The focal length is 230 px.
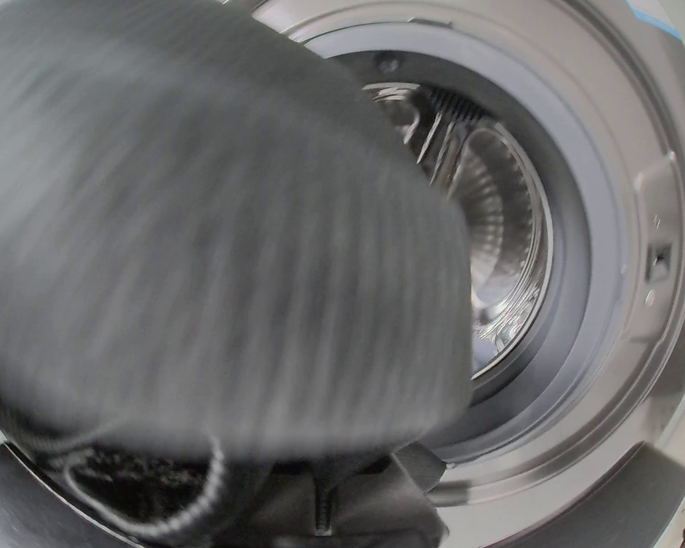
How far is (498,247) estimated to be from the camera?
0.364m

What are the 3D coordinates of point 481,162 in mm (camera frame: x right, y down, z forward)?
(241, -186, 342)

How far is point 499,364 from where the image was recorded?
18.2 centimetres

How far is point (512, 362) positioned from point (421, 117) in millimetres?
377

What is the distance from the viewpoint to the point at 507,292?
1.210 feet

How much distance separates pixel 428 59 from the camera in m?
0.086

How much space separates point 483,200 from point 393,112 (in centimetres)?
21.8

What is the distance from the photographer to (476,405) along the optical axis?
173 millimetres

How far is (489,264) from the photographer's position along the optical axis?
37.5 centimetres

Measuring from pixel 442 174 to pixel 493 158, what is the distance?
10.1cm

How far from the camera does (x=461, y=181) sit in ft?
1.190

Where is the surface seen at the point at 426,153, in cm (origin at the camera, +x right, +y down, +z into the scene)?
(14.2, -19.6, 34.5)

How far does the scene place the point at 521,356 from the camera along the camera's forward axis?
16.3 cm

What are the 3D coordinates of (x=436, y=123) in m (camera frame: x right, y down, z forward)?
(0.161, -0.245, 0.329)

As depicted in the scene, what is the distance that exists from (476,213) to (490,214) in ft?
0.080

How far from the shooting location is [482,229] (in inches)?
14.48

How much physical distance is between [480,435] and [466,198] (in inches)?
13.92
